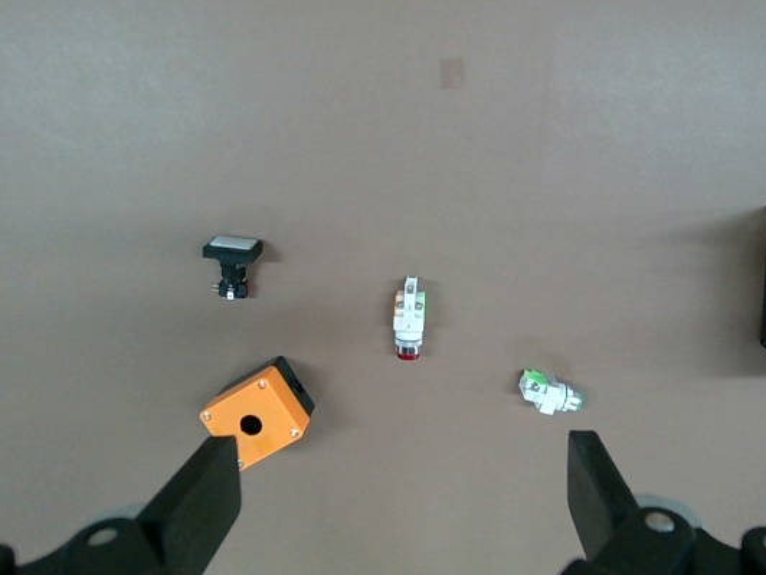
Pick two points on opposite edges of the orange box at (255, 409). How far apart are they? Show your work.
True span ≈ 7.9 cm
Edges: (237, 380), (281, 448)
Span in the image = √((281 − 237)² + (448 − 380)²) = 81 px
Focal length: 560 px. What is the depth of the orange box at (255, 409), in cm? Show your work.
Distance = focal length × true span ÷ span in the image = 560 × 7.9 ÷ 81 = 54.6 cm
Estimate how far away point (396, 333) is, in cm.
56.0
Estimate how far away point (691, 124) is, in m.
0.565
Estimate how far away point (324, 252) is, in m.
0.580
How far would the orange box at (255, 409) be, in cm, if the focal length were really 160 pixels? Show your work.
Distance = focal length × true span ÷ span in the image = 160 × 7.9 ÷ 81 = 15.6 cm
